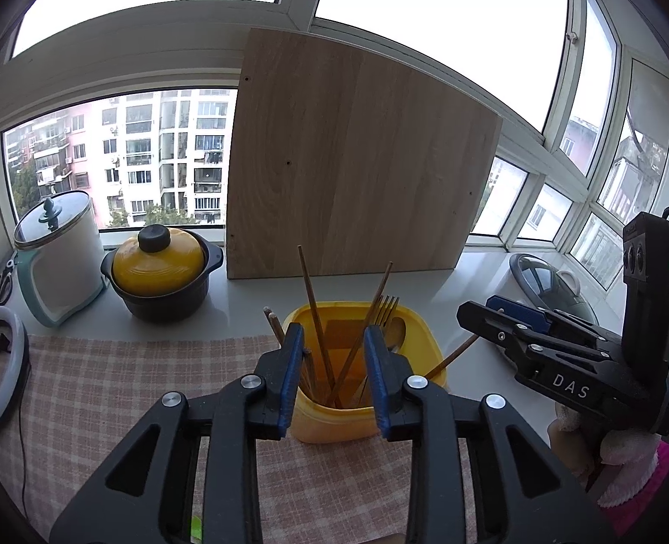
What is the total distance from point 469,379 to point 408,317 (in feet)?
0.745

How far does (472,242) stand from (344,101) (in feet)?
2.168

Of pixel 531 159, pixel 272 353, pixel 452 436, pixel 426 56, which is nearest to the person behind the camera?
pixel 452 436

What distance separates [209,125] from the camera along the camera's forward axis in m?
0.387

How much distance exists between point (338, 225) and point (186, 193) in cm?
31.3

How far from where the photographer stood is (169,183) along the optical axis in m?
0.426

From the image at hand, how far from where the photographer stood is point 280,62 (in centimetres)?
27.7

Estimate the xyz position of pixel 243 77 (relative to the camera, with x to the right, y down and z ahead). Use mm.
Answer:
(-125, -265, 273)

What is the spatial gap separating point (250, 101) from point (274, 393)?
1.195 feet

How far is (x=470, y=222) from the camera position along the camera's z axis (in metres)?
0.583

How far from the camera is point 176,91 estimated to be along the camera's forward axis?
31.6cm

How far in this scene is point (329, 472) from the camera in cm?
23.5

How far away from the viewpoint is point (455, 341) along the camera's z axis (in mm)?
445

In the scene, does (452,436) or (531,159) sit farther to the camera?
(531,159)

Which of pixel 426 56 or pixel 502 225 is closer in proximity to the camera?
pixel 426 56

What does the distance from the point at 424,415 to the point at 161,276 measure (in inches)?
13.32

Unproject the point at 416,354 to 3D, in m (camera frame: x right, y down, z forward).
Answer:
(0.085, 0.087, 0.259)

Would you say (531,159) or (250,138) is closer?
(250,138)

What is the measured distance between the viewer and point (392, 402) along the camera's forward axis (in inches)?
2.80

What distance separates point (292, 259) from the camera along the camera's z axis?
46.5 cm

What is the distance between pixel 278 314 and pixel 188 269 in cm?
15.7

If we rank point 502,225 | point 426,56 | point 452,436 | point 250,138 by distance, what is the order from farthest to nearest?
point 502,225 → point 426,56 → point 250,138 → point 452,436

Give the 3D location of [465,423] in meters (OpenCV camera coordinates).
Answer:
(0.039, 0.045, 0.062)
